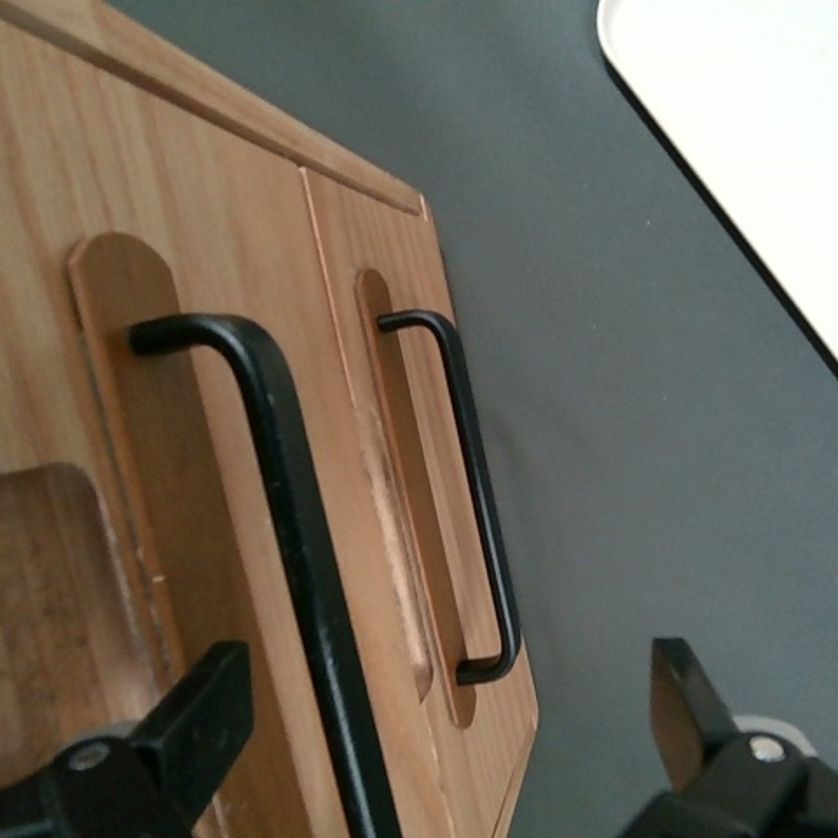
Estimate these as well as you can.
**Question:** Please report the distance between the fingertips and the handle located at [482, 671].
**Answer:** It measures 15.9 cm.

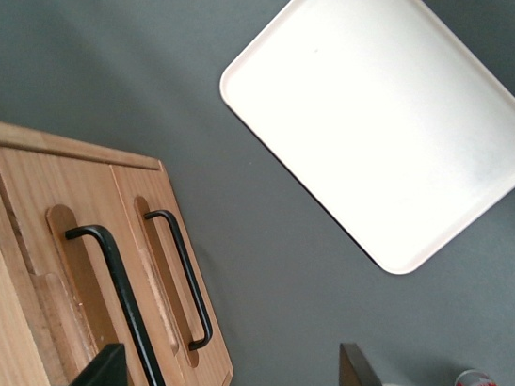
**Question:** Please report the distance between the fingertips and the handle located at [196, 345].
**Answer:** It measures 28.6 cm.

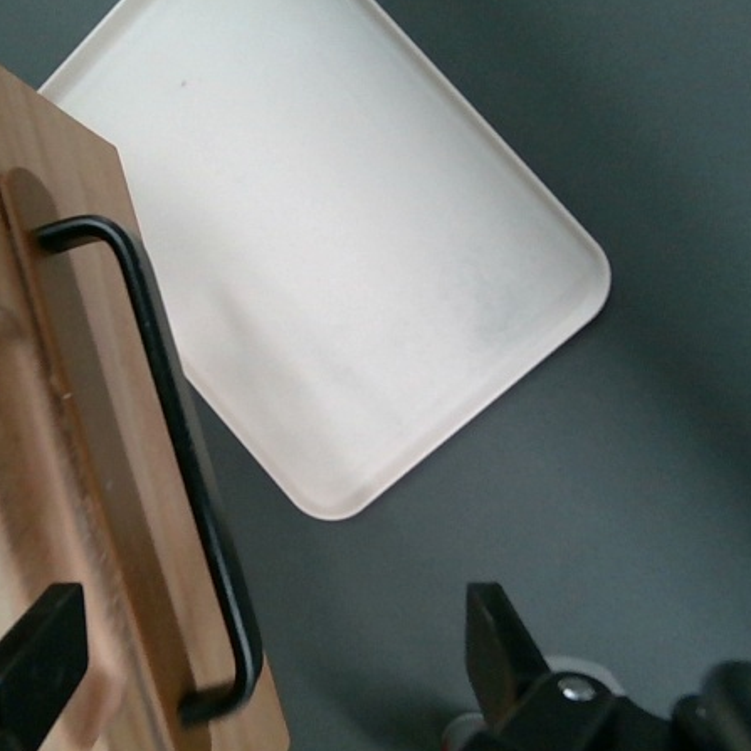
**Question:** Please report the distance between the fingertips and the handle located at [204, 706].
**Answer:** It measures 7.5 cm.

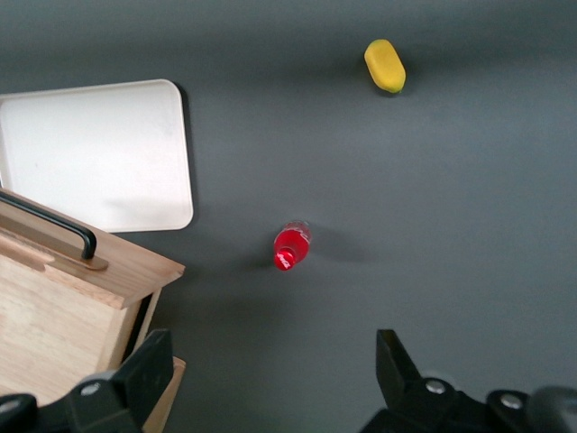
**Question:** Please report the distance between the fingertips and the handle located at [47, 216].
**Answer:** It measures 35.5 cm.

